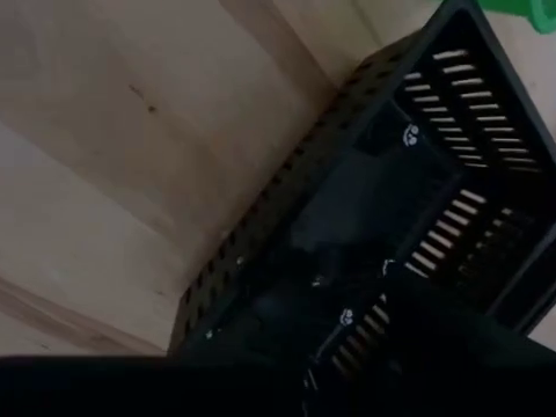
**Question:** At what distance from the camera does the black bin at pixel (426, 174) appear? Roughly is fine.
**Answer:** 172 millimeters.

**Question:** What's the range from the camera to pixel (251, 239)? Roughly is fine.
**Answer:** 118 millimeters.

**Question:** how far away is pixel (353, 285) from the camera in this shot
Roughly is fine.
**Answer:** 179 millimeters.

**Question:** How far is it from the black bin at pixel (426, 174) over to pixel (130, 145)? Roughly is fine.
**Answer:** 127 millimeters.

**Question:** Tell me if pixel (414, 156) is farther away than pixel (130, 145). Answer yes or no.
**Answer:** Yes.

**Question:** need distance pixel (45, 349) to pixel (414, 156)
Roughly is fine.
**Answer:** 168 millimeters.

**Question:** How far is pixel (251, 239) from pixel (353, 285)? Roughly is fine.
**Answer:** 80 millimeters.

